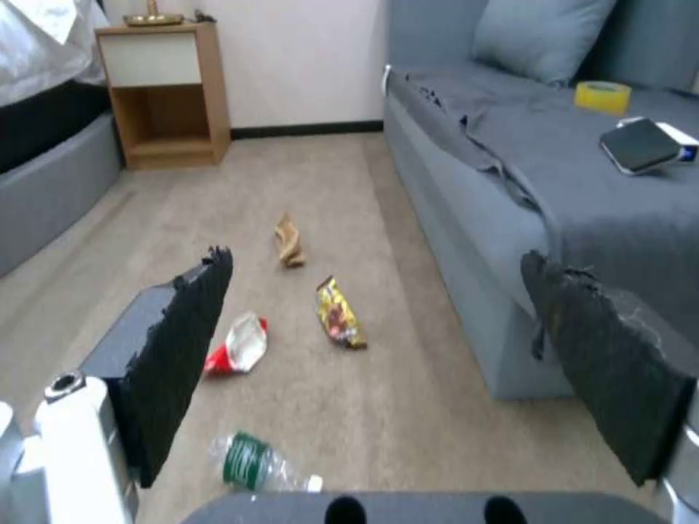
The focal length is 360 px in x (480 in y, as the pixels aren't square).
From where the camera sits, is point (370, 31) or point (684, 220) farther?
point (370, 31)

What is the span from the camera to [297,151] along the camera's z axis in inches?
68.38

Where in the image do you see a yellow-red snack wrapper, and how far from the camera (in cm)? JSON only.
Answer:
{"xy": [338, 314], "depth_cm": 83.2}

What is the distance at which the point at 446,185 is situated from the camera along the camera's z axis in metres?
0.82

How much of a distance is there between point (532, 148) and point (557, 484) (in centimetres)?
44.4

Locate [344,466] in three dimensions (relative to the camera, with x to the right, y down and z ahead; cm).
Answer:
(-1.2, 25.2, 58.7)

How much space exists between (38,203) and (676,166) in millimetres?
1601

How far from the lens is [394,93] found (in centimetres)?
139.1

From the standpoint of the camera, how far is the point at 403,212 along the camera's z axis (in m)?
1.24

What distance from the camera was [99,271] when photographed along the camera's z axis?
1.01 meters

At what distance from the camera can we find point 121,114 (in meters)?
1.52

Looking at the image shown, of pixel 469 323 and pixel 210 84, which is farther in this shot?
pixel 210 84

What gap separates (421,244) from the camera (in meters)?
1.08

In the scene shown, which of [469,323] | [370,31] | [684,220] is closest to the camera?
[684,220]

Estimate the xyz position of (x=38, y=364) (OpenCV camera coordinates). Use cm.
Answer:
(-67.2, 16.4, 75.6)

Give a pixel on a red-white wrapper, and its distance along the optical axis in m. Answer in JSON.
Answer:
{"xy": [239, 345], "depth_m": 0.729}

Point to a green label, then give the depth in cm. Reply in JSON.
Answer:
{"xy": [257, 463], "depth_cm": 52.6}

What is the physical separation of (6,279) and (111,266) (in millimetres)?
271

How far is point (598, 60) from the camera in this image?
1.16m

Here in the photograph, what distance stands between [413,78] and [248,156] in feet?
2.80
